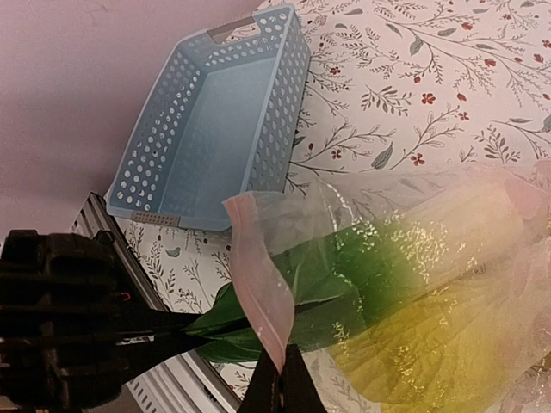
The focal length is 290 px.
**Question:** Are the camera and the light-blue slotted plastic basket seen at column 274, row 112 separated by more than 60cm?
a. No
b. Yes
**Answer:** a

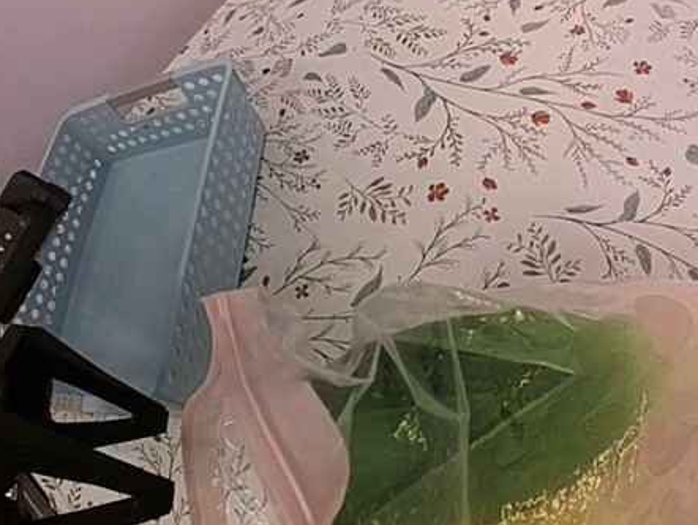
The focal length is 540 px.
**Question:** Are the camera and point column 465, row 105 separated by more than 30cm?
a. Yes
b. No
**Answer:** a

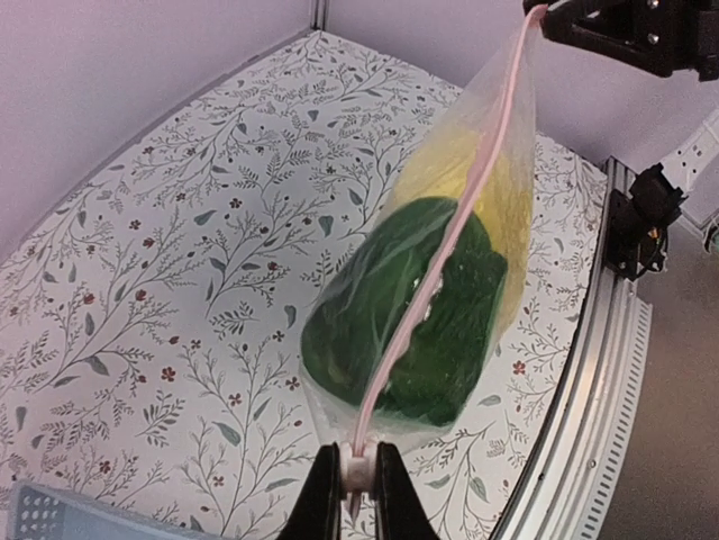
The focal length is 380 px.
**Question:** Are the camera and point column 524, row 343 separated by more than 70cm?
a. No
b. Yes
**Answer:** a

